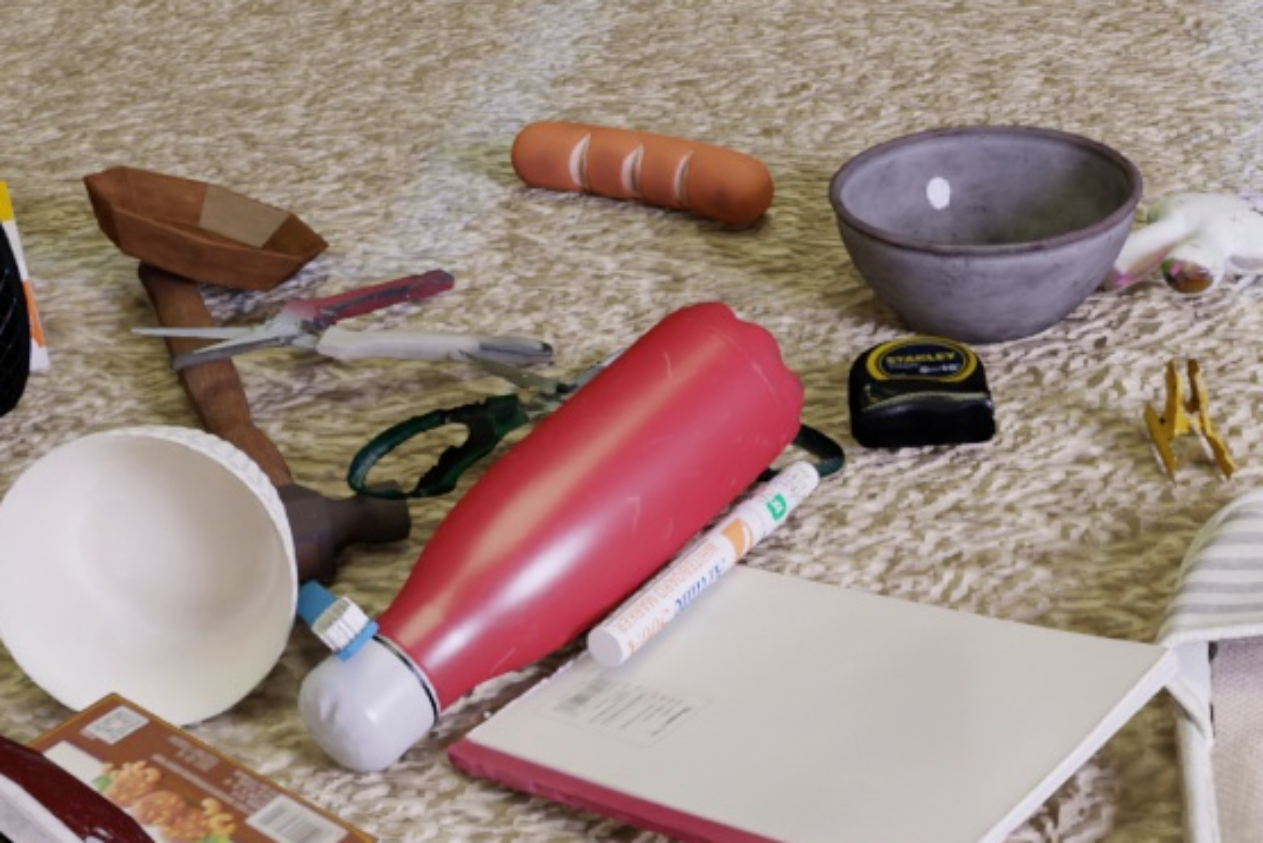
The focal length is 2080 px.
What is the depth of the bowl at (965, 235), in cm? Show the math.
Edges: (828, 194), (1142, 194)
True size across the view ≈ 15.0 cm
Size in pixels = 1142 - 828 = 314 px
Distance from the camera = focal length · true size / size in pixels = 2080 · 15.0 / 314 = 99.4 cm
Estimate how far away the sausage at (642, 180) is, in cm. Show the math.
Edges: (511, 145), (773, 196)
True size across the view ≈ 14.7 cm
Size in pixels = √((773 - 511)² + (196 - 145)²) = 267 px
Distance from the camera = focal length · true size / size in pixels = 2080 · 14.7 / 267 = 114.5 cm
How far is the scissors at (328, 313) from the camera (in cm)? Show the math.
Edges: (173, 358), (554, 356)
True size across the view ≈ 18.3 cm
Size in pixels = √((554 - 173)² + (358 - 356)²) = 381 px
Distance from the camera = focal length · true size / size in pixels = 2080 · 18.3 / 381 = 99.9 cm
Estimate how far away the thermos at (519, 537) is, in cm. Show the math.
Edges: (319, 746), (775, 340)
True size across the view ≈ 23.2 cm
Size in pixels = √((775 - 319)² + (746 - 340)²) = 611 px
Distance from the camera = focal length · true size / size in pixels = 2080 · 23.2 / 611 = 79.0 cm
